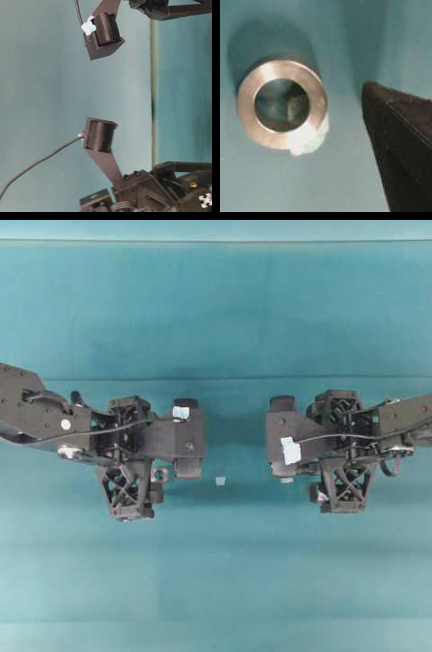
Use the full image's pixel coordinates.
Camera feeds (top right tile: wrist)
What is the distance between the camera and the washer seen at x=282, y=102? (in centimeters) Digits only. 16.1
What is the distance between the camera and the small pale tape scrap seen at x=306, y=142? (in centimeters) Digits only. 15.6
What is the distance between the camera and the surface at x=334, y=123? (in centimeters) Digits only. 16.3
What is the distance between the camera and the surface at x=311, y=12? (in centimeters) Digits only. 15.2
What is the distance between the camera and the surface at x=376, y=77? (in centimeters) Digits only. 15.9
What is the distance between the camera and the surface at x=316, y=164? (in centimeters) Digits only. 16.7
